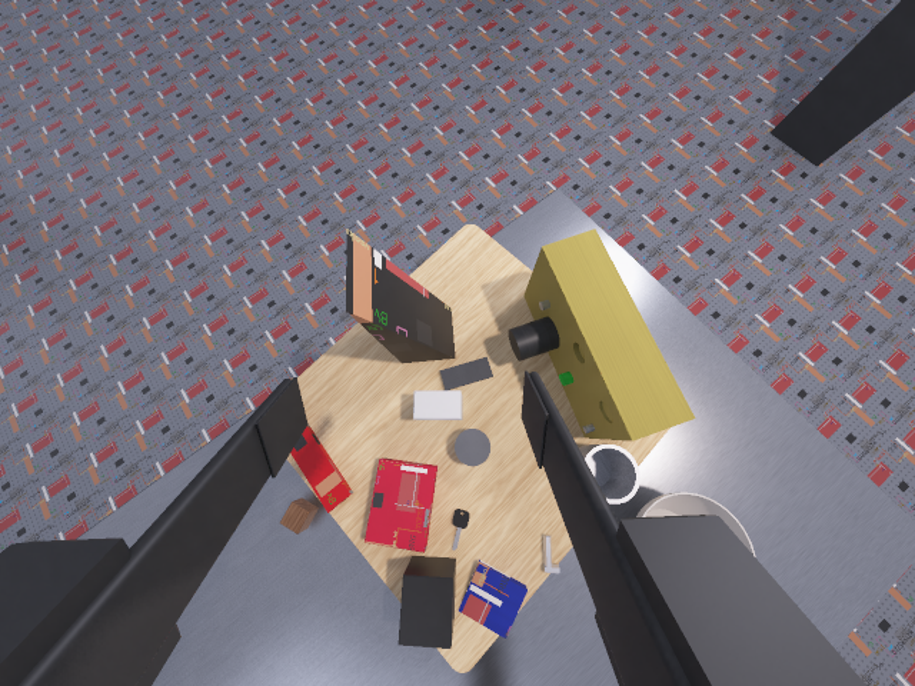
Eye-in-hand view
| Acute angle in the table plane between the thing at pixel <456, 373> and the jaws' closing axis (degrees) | 14 degrees |
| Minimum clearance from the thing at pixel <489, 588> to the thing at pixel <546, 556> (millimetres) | 24 mm |
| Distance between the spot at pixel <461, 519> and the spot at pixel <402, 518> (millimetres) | 68 mm |
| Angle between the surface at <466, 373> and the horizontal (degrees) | 1 degree |
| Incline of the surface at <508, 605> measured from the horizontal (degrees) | 13 degrees |
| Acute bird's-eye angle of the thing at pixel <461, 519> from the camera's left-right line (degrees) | 75 degrees |
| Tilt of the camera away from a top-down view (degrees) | 15 degrees |
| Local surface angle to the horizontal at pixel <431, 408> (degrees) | 0 degrees |
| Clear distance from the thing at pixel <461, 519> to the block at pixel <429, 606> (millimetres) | 8 mm |
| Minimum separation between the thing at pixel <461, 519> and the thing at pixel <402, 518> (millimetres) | 25 mm |
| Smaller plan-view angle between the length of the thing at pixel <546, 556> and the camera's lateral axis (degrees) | 88 degrees |
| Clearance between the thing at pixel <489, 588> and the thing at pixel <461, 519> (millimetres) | 27 mm |
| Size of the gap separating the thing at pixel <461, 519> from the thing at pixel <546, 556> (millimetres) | 85 mm |
